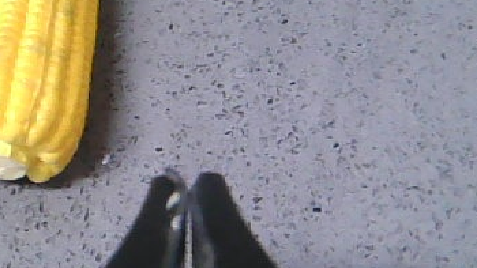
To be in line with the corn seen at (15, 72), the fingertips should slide 5.5 centimetres left.
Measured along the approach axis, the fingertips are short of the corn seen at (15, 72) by 10.1 centimetres.
